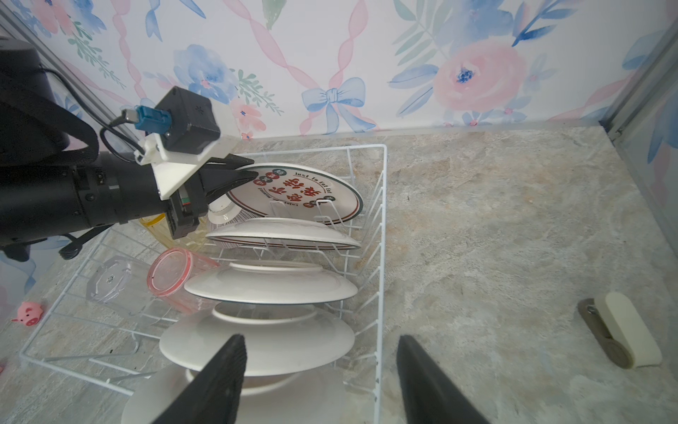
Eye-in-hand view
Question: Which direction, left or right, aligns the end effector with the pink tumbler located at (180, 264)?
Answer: left

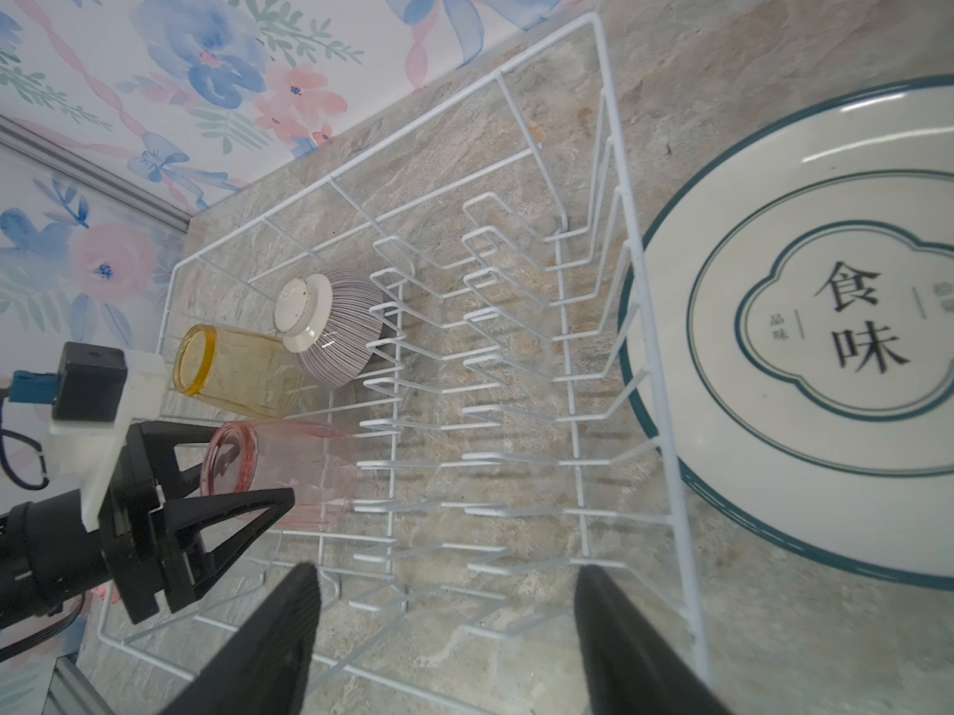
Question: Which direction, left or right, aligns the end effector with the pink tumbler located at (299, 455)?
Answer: left

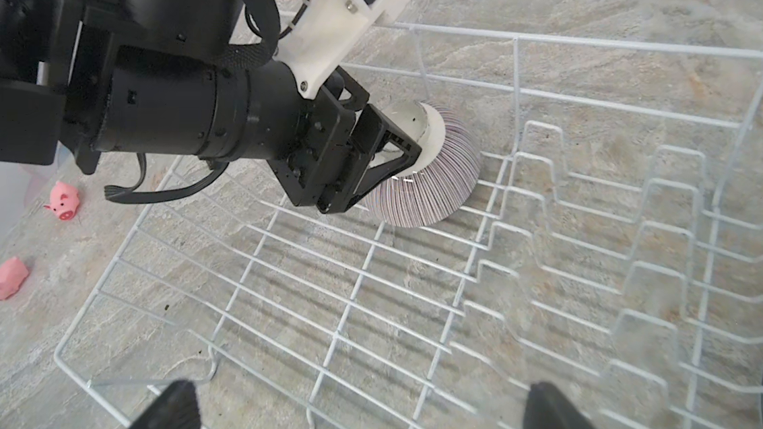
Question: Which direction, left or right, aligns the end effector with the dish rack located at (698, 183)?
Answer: right

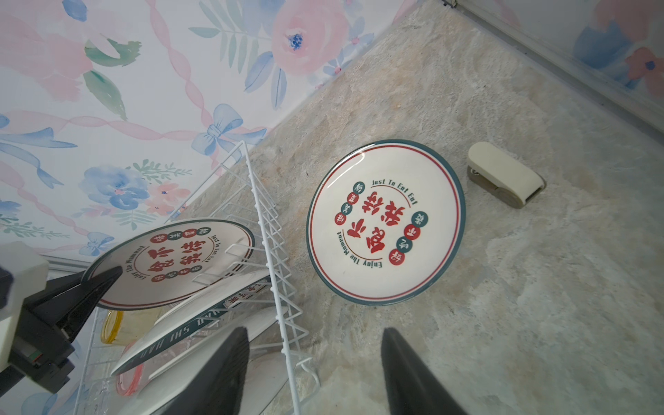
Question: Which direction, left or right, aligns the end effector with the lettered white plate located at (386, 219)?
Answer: right

